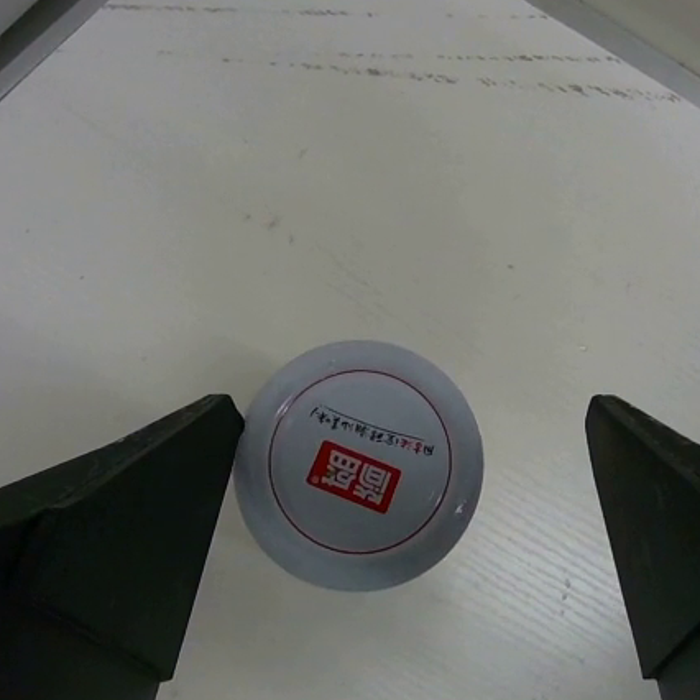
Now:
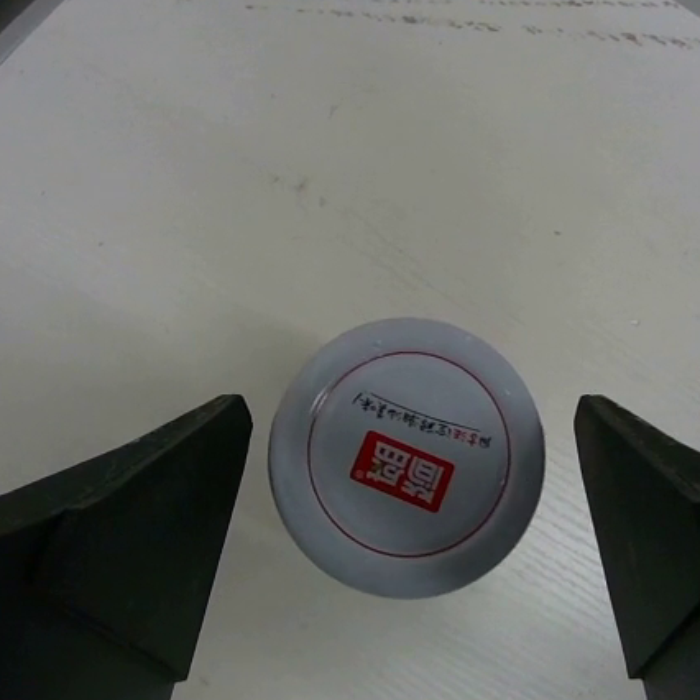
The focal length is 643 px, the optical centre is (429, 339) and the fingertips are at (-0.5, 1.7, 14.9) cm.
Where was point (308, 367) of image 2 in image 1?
[269, 384]
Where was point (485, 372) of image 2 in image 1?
[430, 388]
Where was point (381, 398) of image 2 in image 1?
[335, 412]
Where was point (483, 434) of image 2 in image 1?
[427, 443]
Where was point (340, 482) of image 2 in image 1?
[297, 486]
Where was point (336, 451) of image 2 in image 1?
[294, 458]
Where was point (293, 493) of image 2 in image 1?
[255, 496]
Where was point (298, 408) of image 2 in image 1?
[260, 420]
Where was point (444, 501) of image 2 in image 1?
[391, 504]
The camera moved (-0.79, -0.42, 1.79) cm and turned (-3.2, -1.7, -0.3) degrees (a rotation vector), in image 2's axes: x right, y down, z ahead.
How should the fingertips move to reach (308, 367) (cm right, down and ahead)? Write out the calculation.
Same point in image 1: (269, 384)
Lens distortion: small
Without the rotation = (269, 384) rotated by (3.2, 1.7, 0.3) degrees = (289, 347)
Parallax in y = 347 − 367 = -20 px
Pixels from centre = 347 − 339 = 8 px
Depth = (focal length × move down − pixels from centre × move ahead) ÷ parallax = (643 × (-0.42) − 8 × 1.79) ÷ (-20) = (-270.06 − 14.32) ÷ (-20) = -284.38 ÷ (-20) = 14.2 cm
Right of the camera = (x − centre x) × depth ÷ focal length = (308 − 429) × 14.2 ÷ 643 = -2.7 cm
Down from the camera = (y − centre y) × depth ÷ focal length = (367 − 339) × 14.2 ÷ 643 = 0.6 cm
Offset = (right, down, depth) − fingertips = (-2.7, 0.6, 14.2) − (-0.5, 1.7, 14.9) = (-2.2, -1.1, -0.7) cm
Between the fingers? maybe
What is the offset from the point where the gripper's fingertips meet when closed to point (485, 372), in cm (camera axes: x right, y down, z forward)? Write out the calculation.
Same point in image 1: (430, 388)
Lens distortion: small
Without the rotation = (430, 388) rotated by (3.2, 1.7, 0.3) degrees = (449, 352)
Parallax in x = 449 − 485 = -36 px
Pixels from centre = 449 − 429 = 20 px
Depth = (focal length × move right − pixels from centre × move ahead) ÷ parallax = (643 × (-0.79) − 20 × 1.79) ÷ (-36) = (-507.97 − 35.8) ÷ (-36) = -543.77 ÷ (-36) = 15.1 cm
Right of the camera = (x − centre x) × depth ÷ focal length = (485 − 429) × 15.1 ÷ 643 = 1.3 cm
Down from the camera = (y − centre y) × depth ÷ focal length = (372 − 339) × 15.1 ÷ 643 = 0.8 cm
Offset = (right, down, depth) − fingertips = (1.3, 0.8, 15.1) − (-0.5, 1.7, 14.9) = (1.8, -0.9, 0.2) cm
Between the fingers? maybe
